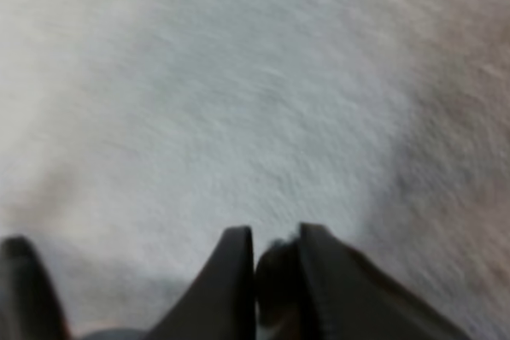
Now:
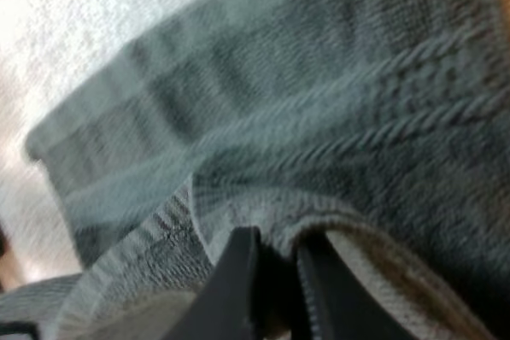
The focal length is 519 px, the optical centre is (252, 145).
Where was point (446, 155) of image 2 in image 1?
out of view
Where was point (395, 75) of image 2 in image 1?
out of view
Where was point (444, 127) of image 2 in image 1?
out of view
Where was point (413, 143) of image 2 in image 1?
out of view
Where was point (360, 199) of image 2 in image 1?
out of view
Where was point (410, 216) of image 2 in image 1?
out of view
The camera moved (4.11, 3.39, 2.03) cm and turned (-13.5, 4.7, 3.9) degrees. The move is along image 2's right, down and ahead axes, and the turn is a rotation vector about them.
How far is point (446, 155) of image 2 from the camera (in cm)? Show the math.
In image 1: out of view, so can't triangulate
Depth ≈ 16.8 cm
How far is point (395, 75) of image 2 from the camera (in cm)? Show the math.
In image 1: out of view, so can't triangulate
Depth ≈ 17.0 cm
